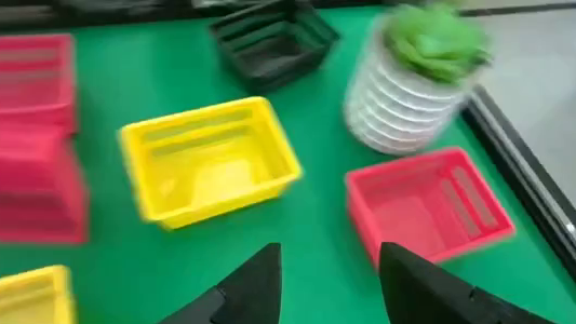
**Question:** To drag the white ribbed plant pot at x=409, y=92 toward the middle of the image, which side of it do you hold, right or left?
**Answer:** left

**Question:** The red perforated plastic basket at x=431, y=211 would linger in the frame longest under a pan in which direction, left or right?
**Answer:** right

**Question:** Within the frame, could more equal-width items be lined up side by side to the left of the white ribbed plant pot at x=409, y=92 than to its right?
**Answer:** yes

